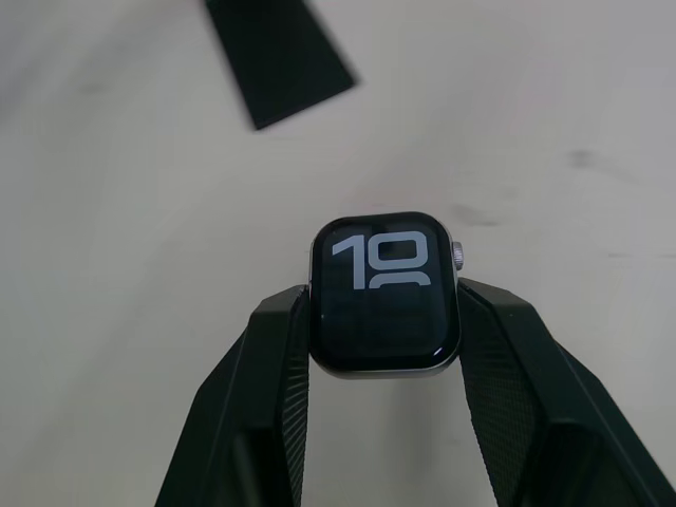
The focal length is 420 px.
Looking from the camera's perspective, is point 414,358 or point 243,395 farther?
point 414,358

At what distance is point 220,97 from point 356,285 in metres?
0.163

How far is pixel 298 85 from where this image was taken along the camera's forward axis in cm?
20.8

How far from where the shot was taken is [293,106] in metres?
0.203

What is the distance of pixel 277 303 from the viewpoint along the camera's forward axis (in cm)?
8.7

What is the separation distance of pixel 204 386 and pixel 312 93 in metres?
0.171

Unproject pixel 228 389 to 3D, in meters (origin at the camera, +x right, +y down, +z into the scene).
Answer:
(-0.017, 0.020, 0.064)

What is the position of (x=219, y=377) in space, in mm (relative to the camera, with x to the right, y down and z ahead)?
(-19, 19, 67)

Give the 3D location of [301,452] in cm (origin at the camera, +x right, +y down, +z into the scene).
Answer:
(-0.7, 3.4, 7.3)

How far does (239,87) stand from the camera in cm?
21.4

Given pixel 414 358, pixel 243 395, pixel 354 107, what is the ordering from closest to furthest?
1. pixel 243 395
2. pixel 414 358
3. pixel 354 107

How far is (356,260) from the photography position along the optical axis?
9.7cm

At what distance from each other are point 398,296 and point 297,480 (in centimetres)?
4.1

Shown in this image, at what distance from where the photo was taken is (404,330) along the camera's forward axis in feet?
0.292

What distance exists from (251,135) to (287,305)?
0.140 m

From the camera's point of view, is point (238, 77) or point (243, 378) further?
point (238, 77)

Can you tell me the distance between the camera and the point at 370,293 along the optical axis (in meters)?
0.093

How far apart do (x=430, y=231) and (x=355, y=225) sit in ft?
0.058

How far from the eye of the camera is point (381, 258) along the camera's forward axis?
3.77 inches

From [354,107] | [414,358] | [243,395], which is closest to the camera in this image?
[243,395]

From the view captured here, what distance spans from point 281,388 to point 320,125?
16.1 cm

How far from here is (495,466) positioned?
73 mm
